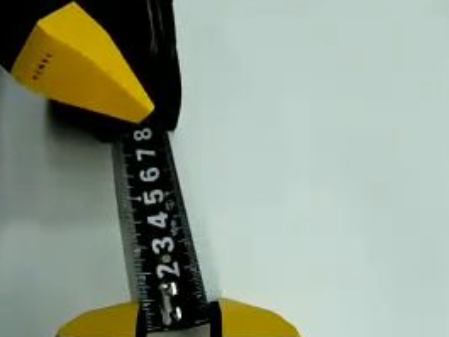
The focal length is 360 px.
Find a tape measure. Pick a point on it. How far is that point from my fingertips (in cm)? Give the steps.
Where the fingertips would meet: at (188, 290), depth ~ 12.5 cm
Tape measure: at (161, 253), depth ~ 11.5 cm
Ahead = object depth - fingertip depth = 11.5 - 12.5 = -1.0 cm
Right of the fingertips ~ -0.9 cm
Down from the fingertips ~ -1.9 cm
Straight-line distance = sqrt(ahead**2 + right**2 + down**2) = sqrt((-1.0)**2 + (-0.9)**2 + (-1.9)**2) = 2.3 cm
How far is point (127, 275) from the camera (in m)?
0.137
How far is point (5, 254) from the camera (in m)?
0.144
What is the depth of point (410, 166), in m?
0.154
